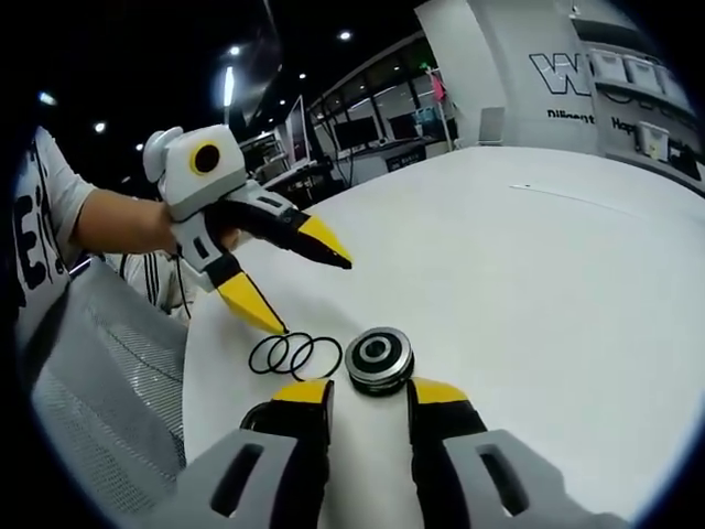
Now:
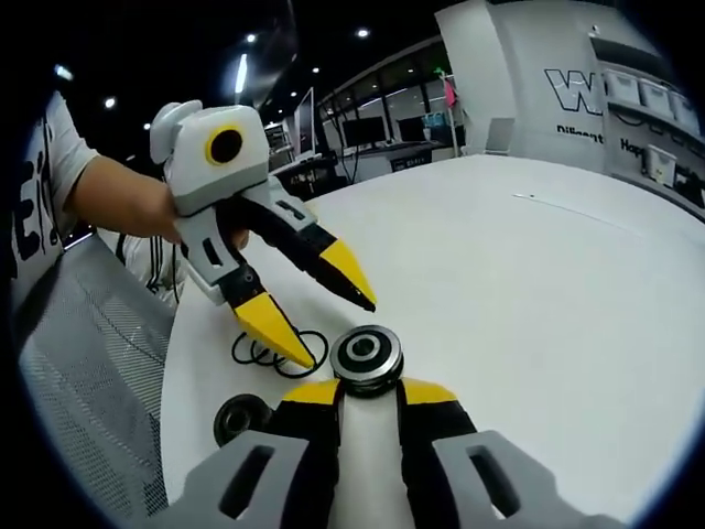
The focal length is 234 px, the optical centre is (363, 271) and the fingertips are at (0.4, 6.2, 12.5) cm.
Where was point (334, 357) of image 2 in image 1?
[348, 360]
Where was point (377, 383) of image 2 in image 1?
[389, 382]
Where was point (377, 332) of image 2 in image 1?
[387, 333]
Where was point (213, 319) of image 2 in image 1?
[227, 330]
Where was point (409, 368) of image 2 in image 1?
[418, 366]
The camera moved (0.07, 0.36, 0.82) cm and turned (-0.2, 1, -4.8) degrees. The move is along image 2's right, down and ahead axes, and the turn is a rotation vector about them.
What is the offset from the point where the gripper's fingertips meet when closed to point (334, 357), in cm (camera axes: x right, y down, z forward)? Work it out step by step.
Match in image 1: (348, 360)
Lens distortion: small
With the camera's turn undone = (348, 360) rotated by (0.2, -1, 4.8) degrees = (337, 357)
Disparity in x = 337 − 334 = 3 px, too small to triangulate
Depth by eye ≈ 13.1 cm
Right of the camera ≈ -1.7 cm
Down from the camera ≈ 5.1 cm
Offset = (right, down, depth) − fingertips = (-1.7, 5.1, 13.1) − (0.4, 6.2, 12.5) = (-2.1, -1.1, 0.6) cm
Is that point where the fingertips would close? maybe
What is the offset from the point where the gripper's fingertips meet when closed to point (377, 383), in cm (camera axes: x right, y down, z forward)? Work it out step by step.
Match in image 1: (389, 382)
Lens distortion: small
With the camera's turn undone = (389, 382) rotated by (0.2, -1, 4.8) degrees = (376, 382)
Disparity in x = 376 − 377 = -1 px, too small to triangulate
Depth by eye ≈ 11.6 cm
Right of the camera ≈ 0.8 cm
Down from the camera ≈ 6.0 cm
Offset = (right, down, depth) − fingertips = (0.8, 6.0, 11.6) − (0.4, 6.2, 12.5) = (0.4, -0.2, -0.9) cm
Is that point where the fingertips would close? yes
